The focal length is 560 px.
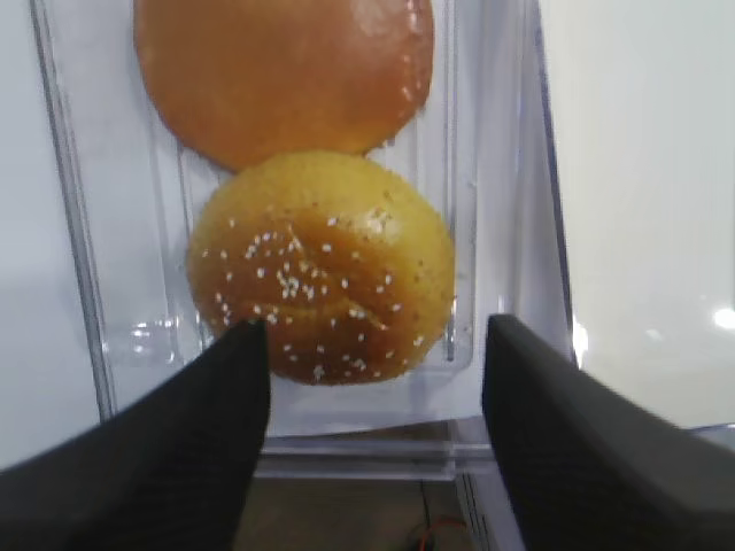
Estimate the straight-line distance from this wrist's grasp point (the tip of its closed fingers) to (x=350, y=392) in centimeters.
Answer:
11.7

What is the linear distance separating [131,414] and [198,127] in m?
0.12

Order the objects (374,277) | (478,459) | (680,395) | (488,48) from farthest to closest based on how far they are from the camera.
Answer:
(478,459) → (680,395) → (488,48) → (374,277)

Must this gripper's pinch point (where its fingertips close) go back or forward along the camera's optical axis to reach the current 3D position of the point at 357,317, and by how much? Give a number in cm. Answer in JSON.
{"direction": "forward", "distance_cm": 5.9}

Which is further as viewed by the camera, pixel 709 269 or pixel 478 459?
pixel 478 459

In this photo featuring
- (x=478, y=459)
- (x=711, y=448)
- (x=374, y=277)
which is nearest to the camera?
(x=711, y=448)

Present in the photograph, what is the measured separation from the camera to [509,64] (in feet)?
0.64

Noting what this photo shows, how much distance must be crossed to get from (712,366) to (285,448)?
0.17 meters

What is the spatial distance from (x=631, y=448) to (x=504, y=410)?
37mm

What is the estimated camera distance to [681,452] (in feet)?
0.22

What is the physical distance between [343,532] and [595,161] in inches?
49.27

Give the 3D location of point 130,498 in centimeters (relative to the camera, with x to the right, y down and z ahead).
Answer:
(-2.4, 2.5, 5.7)

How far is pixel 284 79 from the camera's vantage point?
0.17 metres

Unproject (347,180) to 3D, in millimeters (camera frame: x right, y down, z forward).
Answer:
(-7, -22, 172)

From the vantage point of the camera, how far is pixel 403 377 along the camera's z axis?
0.23m

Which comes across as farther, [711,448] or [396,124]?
[396,124]

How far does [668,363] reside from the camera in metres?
0.22

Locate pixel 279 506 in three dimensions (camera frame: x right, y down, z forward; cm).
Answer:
(-19.7, 56.4, 125.0)

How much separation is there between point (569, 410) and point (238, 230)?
121 mm

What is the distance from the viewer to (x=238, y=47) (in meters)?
0.17

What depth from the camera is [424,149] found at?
20.5 cm

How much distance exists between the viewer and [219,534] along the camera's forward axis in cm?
9.0

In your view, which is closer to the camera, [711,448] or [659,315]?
[711,448]

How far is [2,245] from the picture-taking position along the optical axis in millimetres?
227

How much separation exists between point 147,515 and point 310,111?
0.14 metres

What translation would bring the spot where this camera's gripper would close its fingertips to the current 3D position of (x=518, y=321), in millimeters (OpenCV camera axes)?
(29, -14, -8)

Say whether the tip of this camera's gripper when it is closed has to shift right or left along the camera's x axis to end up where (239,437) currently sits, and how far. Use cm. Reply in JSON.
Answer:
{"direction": "left", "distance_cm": 2.4}
